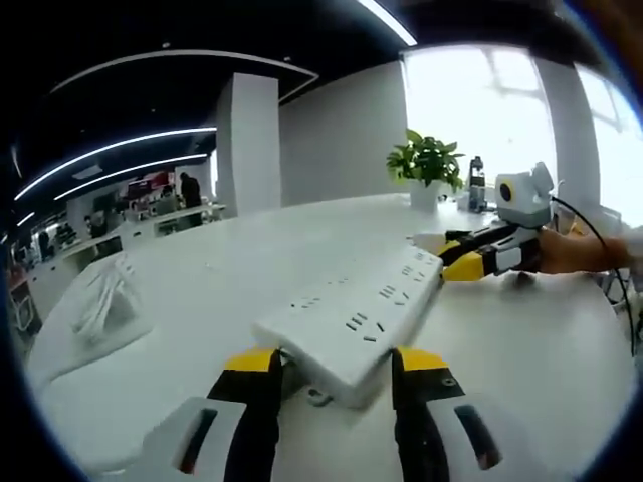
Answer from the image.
point (x=357, y=108) range from camera	2.3 metres
far object point (x=276, y=145) vs point (x=496, y=270)	point (x=276, y=145)
point (x=435, y=119) z distance from camera	1.8 metres
camera depth of point (x=319, y=108)	2.7 metres
distance from point (x=361, y=310) to point (x=276, y=145)	3.0 metres
